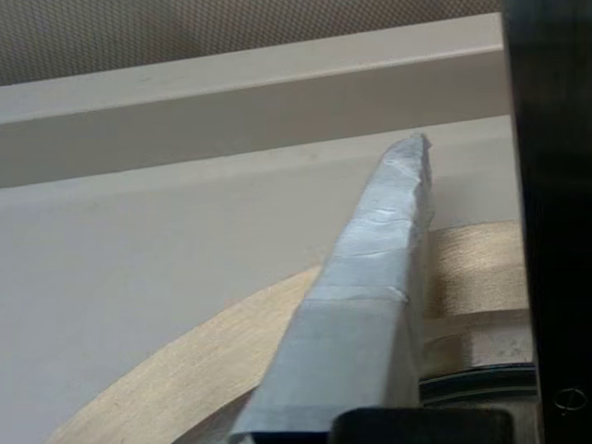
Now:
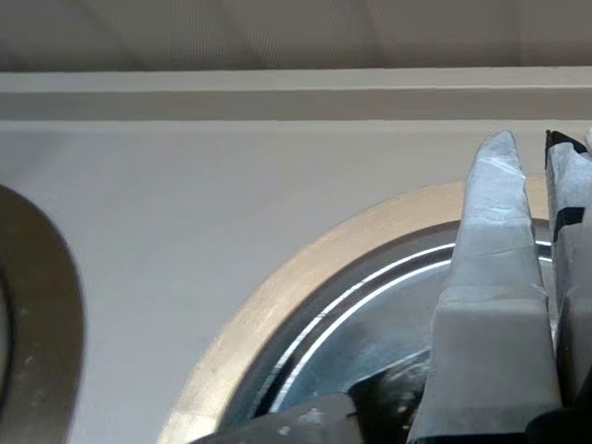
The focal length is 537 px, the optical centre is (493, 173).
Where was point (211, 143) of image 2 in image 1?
out of view
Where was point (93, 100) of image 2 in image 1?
out of view
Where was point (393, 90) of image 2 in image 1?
[241, 76]
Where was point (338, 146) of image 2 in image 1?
[157, 199]
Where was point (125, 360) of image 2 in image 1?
out of view
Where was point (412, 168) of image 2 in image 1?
[301, 223]
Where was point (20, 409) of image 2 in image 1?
out of view
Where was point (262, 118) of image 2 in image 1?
[7, 163]
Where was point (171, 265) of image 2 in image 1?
out of view
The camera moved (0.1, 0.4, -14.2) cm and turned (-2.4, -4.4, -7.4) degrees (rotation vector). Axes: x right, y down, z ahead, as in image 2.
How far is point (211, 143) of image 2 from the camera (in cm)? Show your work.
Match in image 1: out of view, so can't triangulate
Depth by eye ≈ 31.5 cm
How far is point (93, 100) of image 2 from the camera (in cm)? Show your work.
Match in image 1: out of view, so can't triangulate
Depth by eye ≈ 31.1 cm
